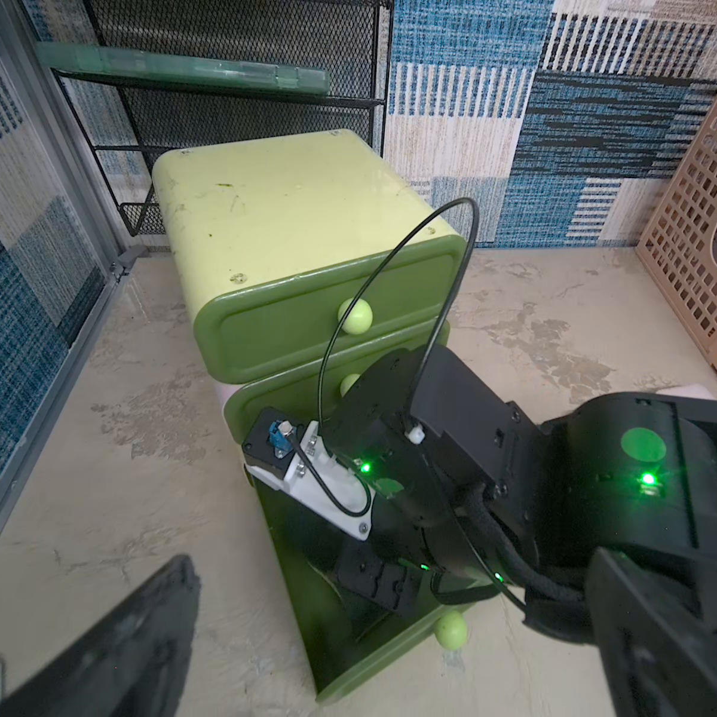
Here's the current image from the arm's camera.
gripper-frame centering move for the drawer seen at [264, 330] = left 4 inches / down 1 inch
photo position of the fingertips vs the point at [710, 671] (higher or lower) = higher
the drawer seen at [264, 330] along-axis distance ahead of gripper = 7 inches
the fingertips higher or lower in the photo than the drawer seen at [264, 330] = lower
